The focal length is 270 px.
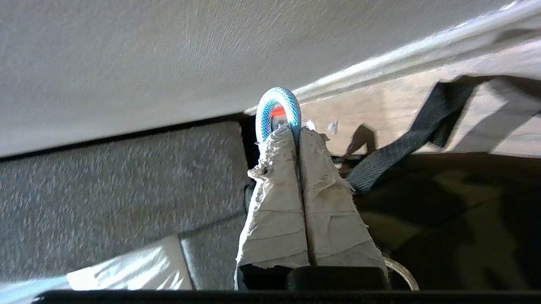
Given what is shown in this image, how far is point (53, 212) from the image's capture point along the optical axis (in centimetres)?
61.0

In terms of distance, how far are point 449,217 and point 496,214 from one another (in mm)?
42

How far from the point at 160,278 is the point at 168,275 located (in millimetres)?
20

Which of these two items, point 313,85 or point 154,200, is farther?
point 154,200

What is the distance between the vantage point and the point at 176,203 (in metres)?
0.69

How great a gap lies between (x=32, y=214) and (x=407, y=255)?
0.75 metres

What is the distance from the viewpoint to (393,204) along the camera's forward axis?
0.657 ft

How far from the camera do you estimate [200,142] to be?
0.70m

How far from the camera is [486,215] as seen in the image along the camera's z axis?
0.603 ft

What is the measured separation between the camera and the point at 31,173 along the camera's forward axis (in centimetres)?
60.0

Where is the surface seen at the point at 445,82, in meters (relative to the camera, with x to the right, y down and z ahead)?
(0.171, -0.067, 0.266)

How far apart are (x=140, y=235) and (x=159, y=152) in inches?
8.17

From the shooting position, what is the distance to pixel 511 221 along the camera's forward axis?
18.8 cm

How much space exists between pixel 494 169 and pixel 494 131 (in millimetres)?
34

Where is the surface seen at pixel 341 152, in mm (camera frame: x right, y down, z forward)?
(123, 2, 482)

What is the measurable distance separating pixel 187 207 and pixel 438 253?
0.62m

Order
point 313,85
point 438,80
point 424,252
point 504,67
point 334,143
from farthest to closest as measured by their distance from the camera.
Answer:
1. point 334,143
2. point 313,85
3. point 438,80
4. point 504,67
5. point 424,252

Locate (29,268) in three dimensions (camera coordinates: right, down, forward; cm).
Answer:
(-53.2, 25.9, 60.1)

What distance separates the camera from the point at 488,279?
0.16 m

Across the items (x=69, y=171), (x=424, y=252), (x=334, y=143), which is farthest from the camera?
(x=69, y=171)

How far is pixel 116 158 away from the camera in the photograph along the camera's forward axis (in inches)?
25.55

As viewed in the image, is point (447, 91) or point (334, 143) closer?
point (447, 91)

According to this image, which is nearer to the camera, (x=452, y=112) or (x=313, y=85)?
(x=452, y=112)
